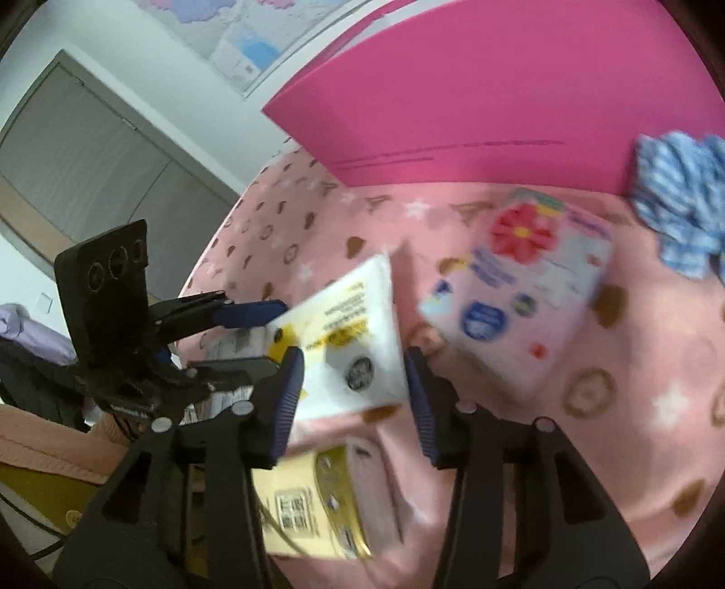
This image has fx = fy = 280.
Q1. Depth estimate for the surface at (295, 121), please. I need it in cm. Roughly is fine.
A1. 18 centimeters.

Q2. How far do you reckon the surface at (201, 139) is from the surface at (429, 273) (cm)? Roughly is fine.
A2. 135 centimeters.

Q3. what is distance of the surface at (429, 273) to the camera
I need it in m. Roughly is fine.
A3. 0.14 meters.

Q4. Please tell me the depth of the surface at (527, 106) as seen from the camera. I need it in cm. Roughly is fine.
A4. 8 centimeters.

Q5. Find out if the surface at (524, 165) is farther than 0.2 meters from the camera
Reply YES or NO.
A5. NO.

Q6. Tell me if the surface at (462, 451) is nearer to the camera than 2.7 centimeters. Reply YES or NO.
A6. NO.

